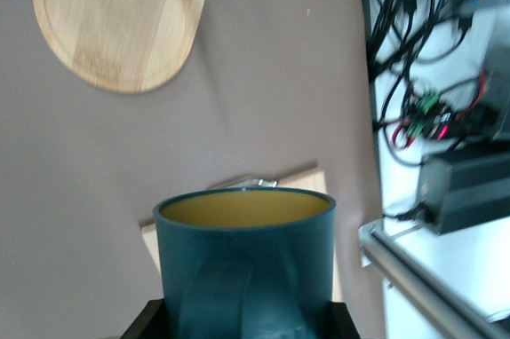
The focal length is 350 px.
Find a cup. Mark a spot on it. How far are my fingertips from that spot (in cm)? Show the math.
Where the fingertips would meet: at (246, 327), depth ~ 16.4 cm
Cup: at (244, 291), depth ~ 11.1 cm
Forward = object depth - fingertip depth = 11.1 - 16.4 = -5.3 cm
Right of the fingertips ~ 0.3 cm
Down from the fingertips ~ -3.2 cm
Total distance = sqrt(forward**2 + right**2 + down**2) = sqrt((-5.3)**2 + 0.3**2 + (-3.2)**2) = 6.2 cm
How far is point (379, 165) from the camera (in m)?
0.503
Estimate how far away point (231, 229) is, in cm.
11.5
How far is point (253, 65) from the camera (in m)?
0.382
